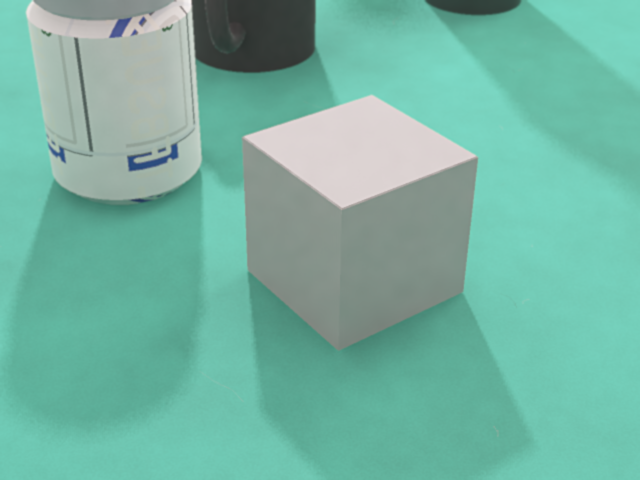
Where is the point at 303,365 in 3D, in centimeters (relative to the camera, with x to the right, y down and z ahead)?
(-0.5, 4.1, 32.7)

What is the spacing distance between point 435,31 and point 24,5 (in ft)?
0.790

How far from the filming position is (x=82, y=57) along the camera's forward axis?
0.366 meters

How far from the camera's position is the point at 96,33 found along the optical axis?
361mm

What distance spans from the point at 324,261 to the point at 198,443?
69 mm

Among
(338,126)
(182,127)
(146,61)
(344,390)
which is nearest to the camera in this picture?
(344,390)

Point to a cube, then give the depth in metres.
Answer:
[357, 217], 0.308 metres

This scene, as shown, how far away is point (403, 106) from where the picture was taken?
0.483m

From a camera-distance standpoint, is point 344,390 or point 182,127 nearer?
point 344,390

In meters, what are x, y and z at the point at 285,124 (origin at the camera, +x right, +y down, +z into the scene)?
(-0.012, -0.040, 0.346)

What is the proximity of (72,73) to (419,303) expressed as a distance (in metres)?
0.153

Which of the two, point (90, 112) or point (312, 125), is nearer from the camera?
point (312, 125)

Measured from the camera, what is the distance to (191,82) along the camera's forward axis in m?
0.397

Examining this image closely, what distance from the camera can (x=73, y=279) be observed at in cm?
36.5

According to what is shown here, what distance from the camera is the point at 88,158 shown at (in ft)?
1.280

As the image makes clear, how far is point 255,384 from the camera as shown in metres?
0.320

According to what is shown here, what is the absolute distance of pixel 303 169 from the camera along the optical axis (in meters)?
0.321

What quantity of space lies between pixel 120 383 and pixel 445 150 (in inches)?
5.12
